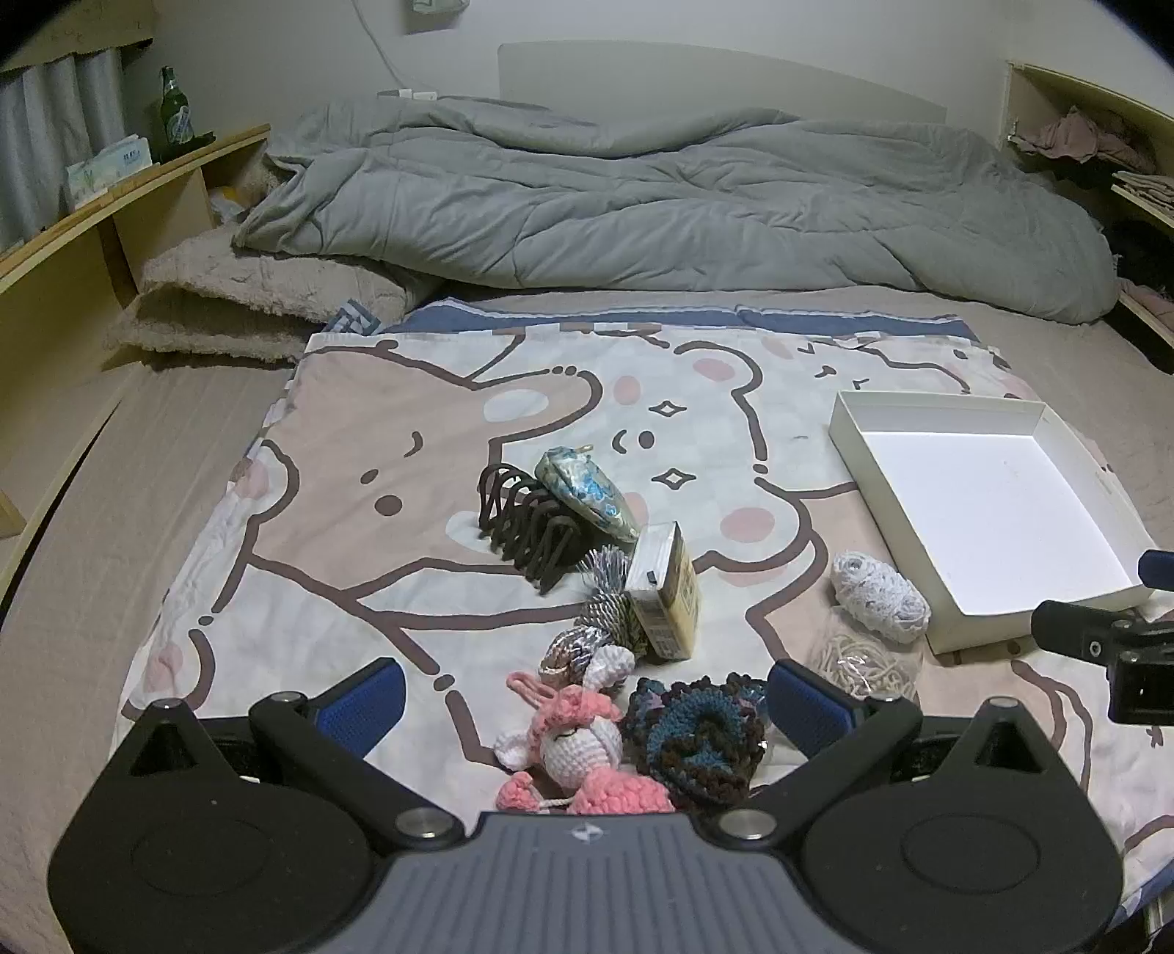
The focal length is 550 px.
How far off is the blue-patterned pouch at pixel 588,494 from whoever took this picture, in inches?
14.2 in.

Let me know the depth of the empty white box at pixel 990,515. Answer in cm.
42.0 cm.

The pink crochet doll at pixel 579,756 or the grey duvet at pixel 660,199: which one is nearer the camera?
The pink crochet doll.

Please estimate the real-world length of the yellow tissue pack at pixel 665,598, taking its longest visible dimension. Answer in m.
0.088 m.

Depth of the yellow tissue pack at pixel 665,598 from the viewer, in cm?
30.5 cm.

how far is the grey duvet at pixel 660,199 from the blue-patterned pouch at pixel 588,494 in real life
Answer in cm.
67.2 cm.

